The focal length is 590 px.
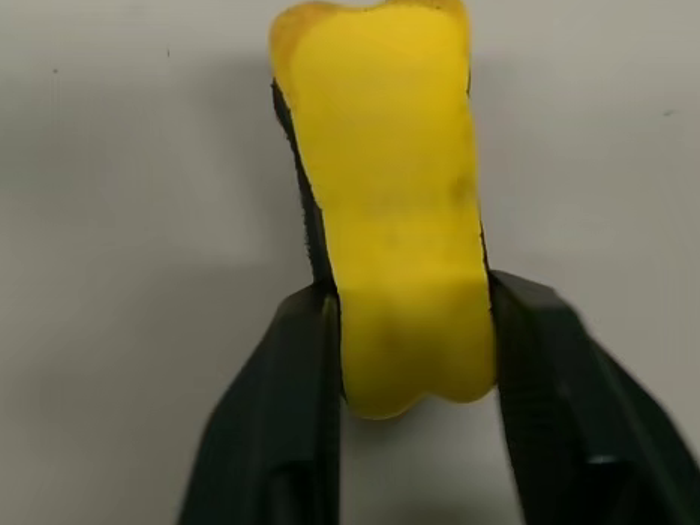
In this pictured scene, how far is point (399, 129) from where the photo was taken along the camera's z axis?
0.306 feet

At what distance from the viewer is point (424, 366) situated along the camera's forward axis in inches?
3.65

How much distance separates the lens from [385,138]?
0.093m

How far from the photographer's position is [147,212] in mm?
127

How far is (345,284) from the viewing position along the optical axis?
3.59 inches

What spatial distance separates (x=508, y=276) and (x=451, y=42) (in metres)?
0.040

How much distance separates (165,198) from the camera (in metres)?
0.128

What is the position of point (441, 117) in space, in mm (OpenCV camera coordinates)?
(15, -23, 94)

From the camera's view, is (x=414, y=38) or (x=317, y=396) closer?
(x=317, y=396)

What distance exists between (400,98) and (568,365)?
4.8 centimetres

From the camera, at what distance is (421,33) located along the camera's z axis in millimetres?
95

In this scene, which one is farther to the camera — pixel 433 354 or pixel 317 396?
pixel 433 354

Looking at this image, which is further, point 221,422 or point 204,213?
point 204,213

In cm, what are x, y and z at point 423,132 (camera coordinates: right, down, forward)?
(1.2, -2.1, 9.3)

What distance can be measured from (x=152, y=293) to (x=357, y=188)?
5.4cm

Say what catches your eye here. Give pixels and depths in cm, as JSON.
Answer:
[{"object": "eraser", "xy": [382, 185], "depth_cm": 9.3}]

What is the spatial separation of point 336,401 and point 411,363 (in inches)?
0.64

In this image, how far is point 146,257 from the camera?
0.124m
